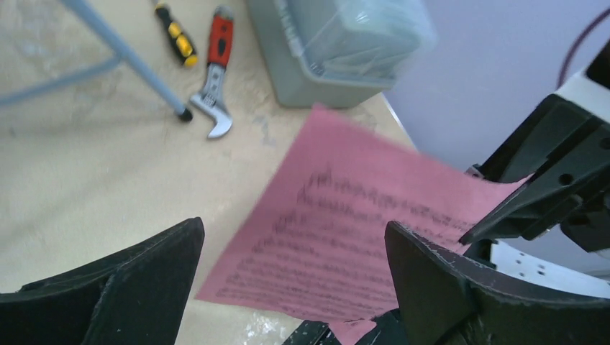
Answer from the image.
- A scanner reads this picture one horizontal line at a time, beginning with the bottom line. Which of the wrench at (x=206, y=100) or the pink page at (x=331, y=182) does it reach first?
- the pink page
- If someone denied that the wrench at (x=206, y=100) is farther from the camera than the pink page at (x=331, y=182), would they be wrong or right?
- wrong
- Knock the wrench at (x=206, y=100) into the pink page at (x=331, y=182): which way does the pink page at (x=331, y=182) go on camera, right or left?
- right
- With the camera held level facing north, which way from centre lies the screwdriver at (x=180, y=42), west or east?
- west
- Someone meant to say 'the left one' of the screwdriver at (x=180, y=42) and the pink page at (x=331, y=182), as the camera sees them, but said 'the right one' by mistake. Which did they intend, the screwdriver at (x=180, y=42) or the pink page at (x=331, y=182)?
- the screwdriver
